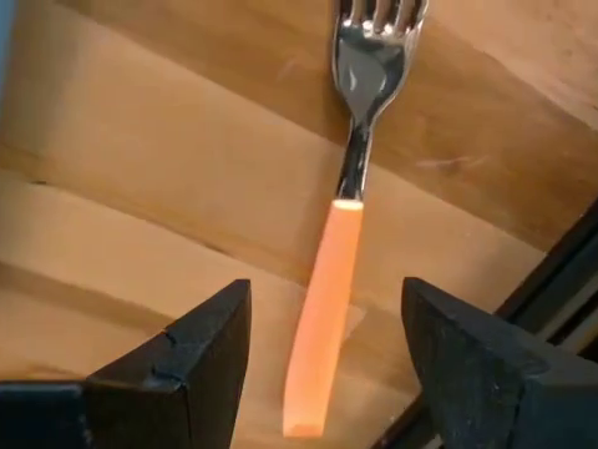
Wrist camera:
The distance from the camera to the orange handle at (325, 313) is 0.163 metres.
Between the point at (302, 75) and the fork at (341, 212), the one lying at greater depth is the fork at (341, 212).
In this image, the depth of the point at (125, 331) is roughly 0.162 metres.
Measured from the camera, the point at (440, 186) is 0.147 metres away.
